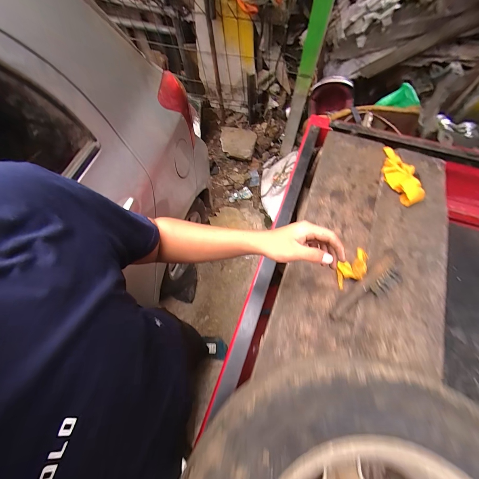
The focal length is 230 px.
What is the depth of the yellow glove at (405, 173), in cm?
60.9
